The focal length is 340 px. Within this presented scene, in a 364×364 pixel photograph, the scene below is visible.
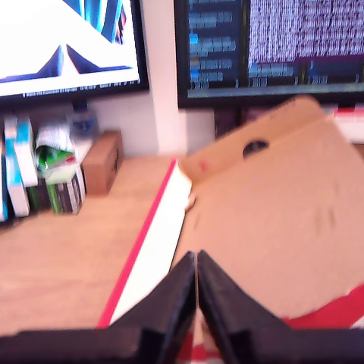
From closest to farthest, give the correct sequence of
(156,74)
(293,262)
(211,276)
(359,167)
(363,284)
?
(211,276)
(363,284)
(293,262)
(359,167)
(156,74)

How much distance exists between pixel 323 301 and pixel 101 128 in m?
0.512

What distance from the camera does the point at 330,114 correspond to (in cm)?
43.0

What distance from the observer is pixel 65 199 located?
0.447 m

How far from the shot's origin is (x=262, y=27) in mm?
448

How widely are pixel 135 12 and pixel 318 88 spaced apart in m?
0.278

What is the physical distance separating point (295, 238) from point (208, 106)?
28.5cm

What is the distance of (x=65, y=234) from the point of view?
0.417 metres

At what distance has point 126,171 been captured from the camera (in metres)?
0.578

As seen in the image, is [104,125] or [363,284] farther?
[104,125]

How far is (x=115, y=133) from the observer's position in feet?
1.972

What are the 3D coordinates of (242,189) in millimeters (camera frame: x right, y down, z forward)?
(69, 9, 389)

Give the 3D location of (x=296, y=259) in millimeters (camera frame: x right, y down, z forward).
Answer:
(79, 54, 237)

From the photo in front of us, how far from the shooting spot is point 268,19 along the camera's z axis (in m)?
0.444

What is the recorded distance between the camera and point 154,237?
334mm

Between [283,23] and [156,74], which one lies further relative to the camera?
[156,74]

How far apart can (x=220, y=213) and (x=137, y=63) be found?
0.288 meters

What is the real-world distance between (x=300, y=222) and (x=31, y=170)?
329mm

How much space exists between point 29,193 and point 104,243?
0.131 metres

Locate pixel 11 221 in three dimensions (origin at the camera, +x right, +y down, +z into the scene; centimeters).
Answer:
(-21.9, 5.2, 44.7)

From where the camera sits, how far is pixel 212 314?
0.298 ft

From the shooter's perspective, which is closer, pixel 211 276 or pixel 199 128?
pixel 211 276

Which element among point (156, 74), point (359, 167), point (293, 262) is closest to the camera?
point (293, 262)
